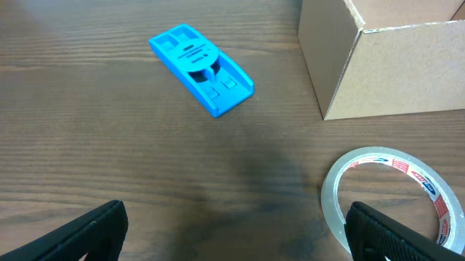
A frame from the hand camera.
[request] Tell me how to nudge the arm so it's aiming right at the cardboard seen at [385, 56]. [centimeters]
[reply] right by 10.6 and up by 4.7
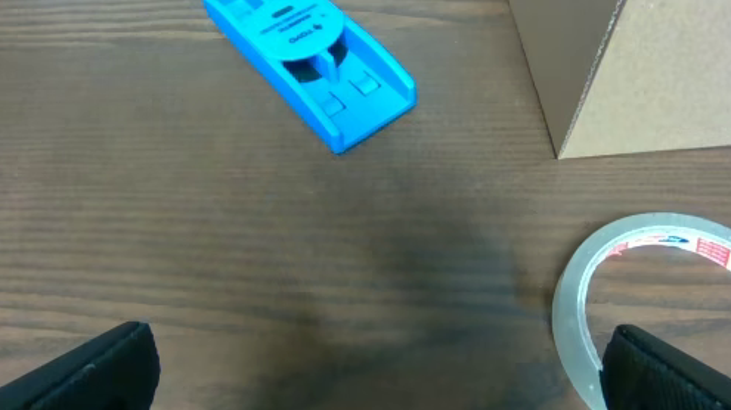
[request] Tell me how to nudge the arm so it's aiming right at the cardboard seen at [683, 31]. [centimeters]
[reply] right by 10.7 and up by 4.6
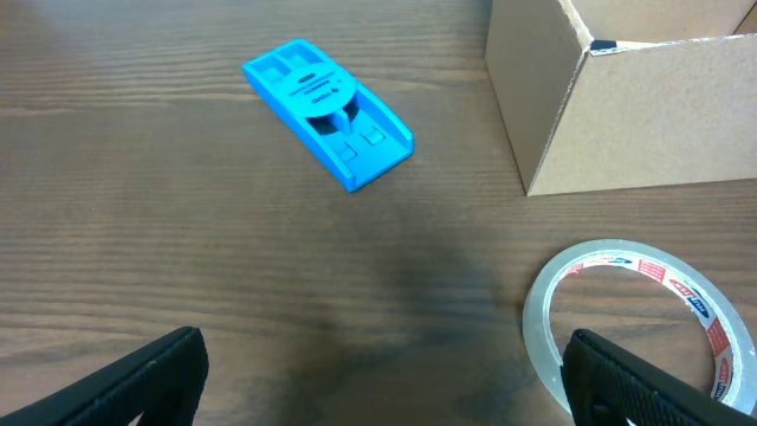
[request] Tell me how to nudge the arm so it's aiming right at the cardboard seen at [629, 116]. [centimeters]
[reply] right by 11.5 and up by 3.5
